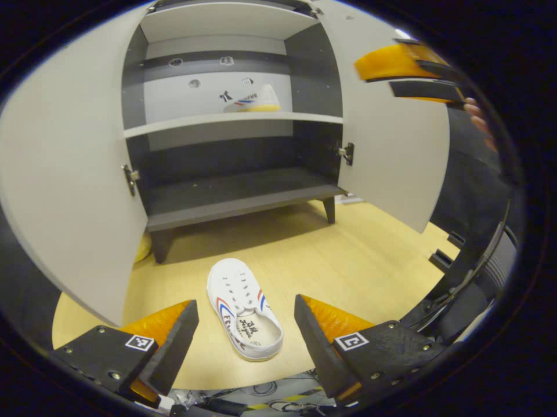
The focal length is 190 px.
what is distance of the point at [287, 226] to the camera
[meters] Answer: 0.497 m.
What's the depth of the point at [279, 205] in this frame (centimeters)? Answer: 38.7 cm.
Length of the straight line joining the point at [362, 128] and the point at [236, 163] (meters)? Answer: 0.396 m.
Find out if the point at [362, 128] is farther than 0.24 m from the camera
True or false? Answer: True.
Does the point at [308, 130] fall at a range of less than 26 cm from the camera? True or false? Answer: False.
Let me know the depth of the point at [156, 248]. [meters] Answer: 0.331 m.
